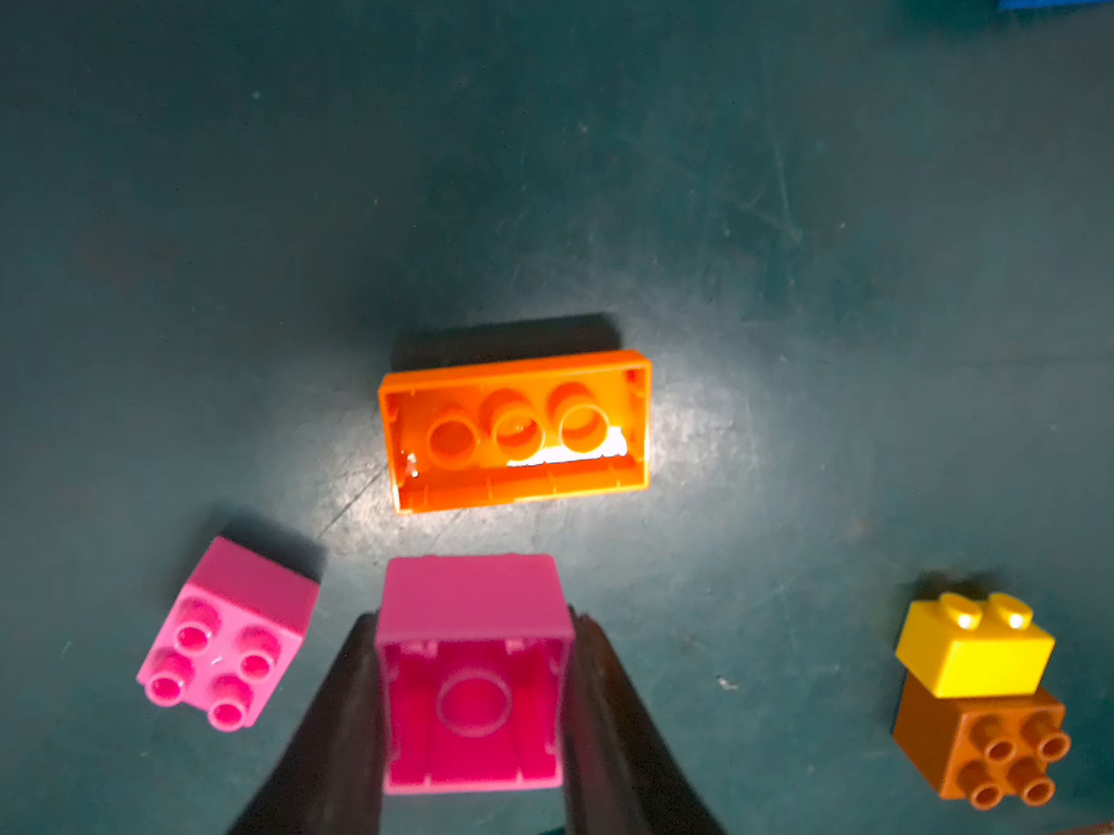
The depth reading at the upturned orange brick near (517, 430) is thirteen centimetres.
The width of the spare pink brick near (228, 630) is three centimetres.
